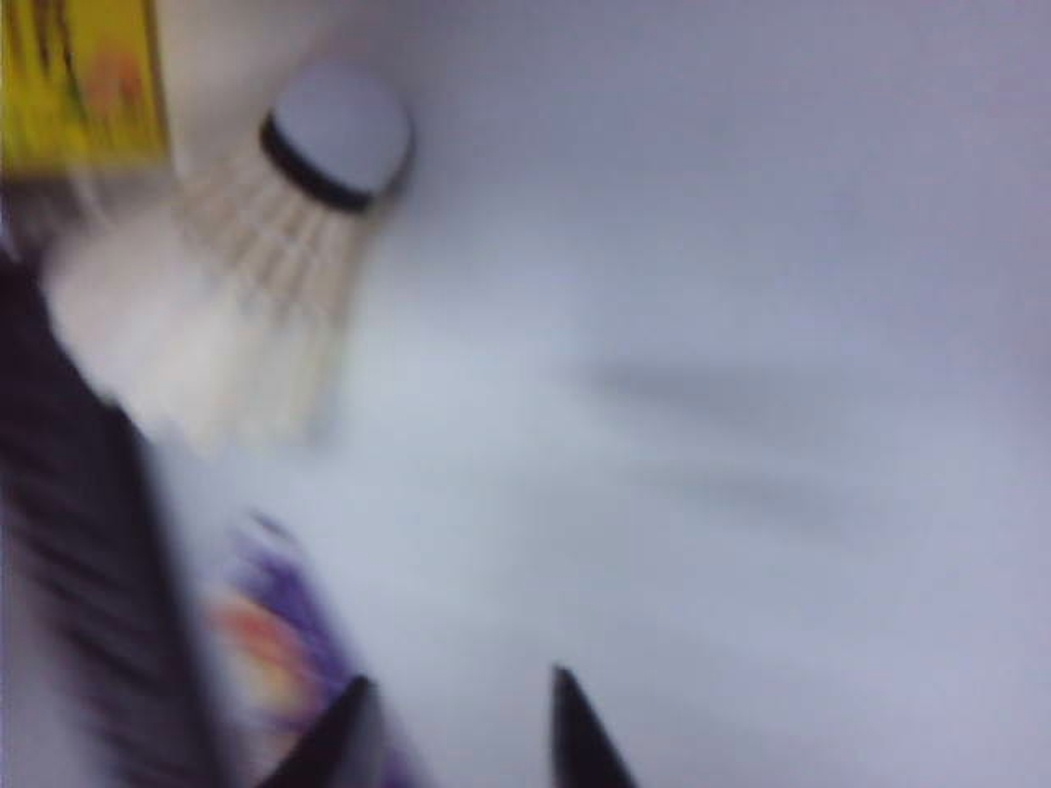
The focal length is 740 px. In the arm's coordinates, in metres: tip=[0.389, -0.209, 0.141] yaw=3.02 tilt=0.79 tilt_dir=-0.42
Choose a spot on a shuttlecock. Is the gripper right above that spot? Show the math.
Shuttlecock: pixel (199, 312)
Where the gripper would land: (728, 534)
Error right in the picture: about -0.100 m
Error up in the picture: about 0.033 m
Picture right, in the arm's axes = (cos(yaw), sin(yaw)) = (cos(3.02), sin(3.02)) = (-0.993, 0.121)
Picture up, in the arm's axes = (-sin(yaw), cos(yaw)) = (-0.121, -0.993)
Move = error right * picture right + error up * picture up = -0.100 * (-0.993, 0.121) + 0.033 * (-0.121, -0.993) = (0.095, -0.045) m
Goal = tip + move = (0.389, -0.209) + (0.095, -0.045) = (0.484, -0.254) m
Length of the move = sqrt(0.095^2 + (-0.045)^2) = 0.105 m
Lined up (within 0.02 m)? 0.105 >= 0.02, so no
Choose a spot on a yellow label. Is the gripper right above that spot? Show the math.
Yellow label: pixel (82, 99)
Where the gripper would land: (728, 534)
Error right in the picture: about -0.170 m
Error up in the picture: about 0.078 m
Picture right, in the arm's axes = (cos(yaw), sin(yaw)) = (cos(3.02), sin(3.02)) = (-0.993, 0.121)
Picture up, in the arm's axes = (-sin(yaw), cos(yaw)) = (-0.121, -0.993)
Move = error right * picture right + error up * picture up = -0.170 * (-0.993, 0.121) + 0.078 * (-0.121, -0.993) = (0.159, -0.098) m
Goal = tip + move = (0.389, -0.209) + (0.159, -0.098) = (0.548, -0.307) m
Length of the move = sqrt(0.159^2 + (-0.098)^2) = 0.187 m
Lined up (within 0.02 m)? 0.187 >= 0.02, so no
